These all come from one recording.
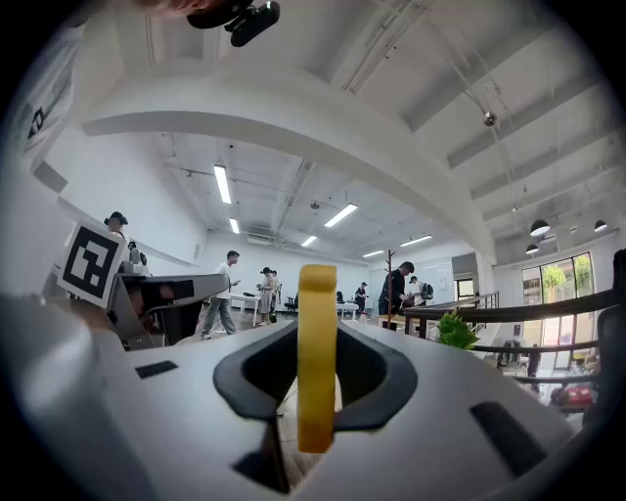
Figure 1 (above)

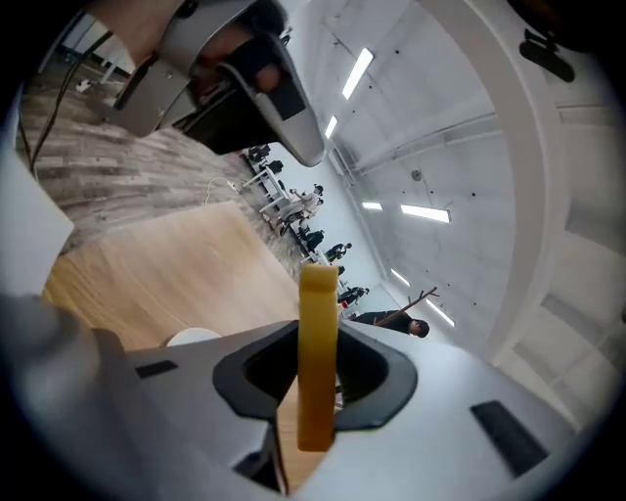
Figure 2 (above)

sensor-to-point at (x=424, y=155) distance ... 7.6 feet
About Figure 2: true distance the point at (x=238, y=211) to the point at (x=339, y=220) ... 19.0 feet
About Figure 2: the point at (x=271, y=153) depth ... 16.8 feet
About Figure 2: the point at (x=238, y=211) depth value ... 2.3 feet
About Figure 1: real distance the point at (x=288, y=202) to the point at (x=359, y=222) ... 9.3 feet
